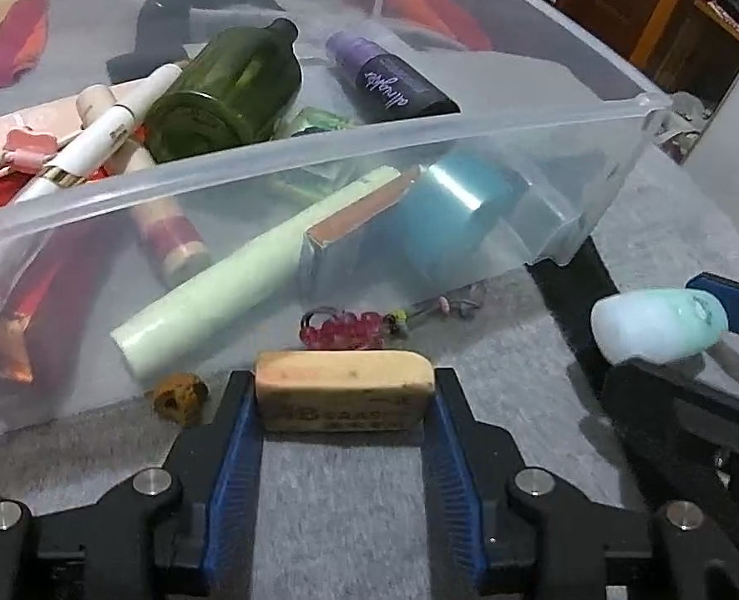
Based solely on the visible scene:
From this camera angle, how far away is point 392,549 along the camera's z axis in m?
0.113

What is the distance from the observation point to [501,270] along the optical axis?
17.2cm

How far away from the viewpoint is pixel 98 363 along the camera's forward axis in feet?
0.327

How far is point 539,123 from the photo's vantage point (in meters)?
0.105

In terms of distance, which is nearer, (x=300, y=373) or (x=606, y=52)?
(x=300, y=373)

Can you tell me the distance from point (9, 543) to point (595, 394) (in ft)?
0.515

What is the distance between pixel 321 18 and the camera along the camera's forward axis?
21.2cm

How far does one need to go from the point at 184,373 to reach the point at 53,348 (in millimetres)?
37

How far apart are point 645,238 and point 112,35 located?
245mm

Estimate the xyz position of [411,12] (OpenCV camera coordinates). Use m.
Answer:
(0.021, -0.134, 0.214)

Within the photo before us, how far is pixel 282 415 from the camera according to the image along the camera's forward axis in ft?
0.387

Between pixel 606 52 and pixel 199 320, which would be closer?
pixel 199 320

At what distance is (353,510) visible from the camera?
0.118 meters

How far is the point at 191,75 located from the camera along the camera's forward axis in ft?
0.478

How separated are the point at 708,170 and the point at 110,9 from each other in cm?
139.7

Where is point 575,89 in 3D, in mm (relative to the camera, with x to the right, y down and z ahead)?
(70, -69, 152)

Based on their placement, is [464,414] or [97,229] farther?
[464,414]

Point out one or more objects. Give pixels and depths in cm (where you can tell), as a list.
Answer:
- clear plastic bin (195, 184)
- small brown nugget (180, 395): 11.5 cm
- blue tape roll (458, 218)
- tan eraser (346, 390): 11.0 cm
- pink hair tie (346, 332)
- dark green bottle (225, 101): 14.0 cm
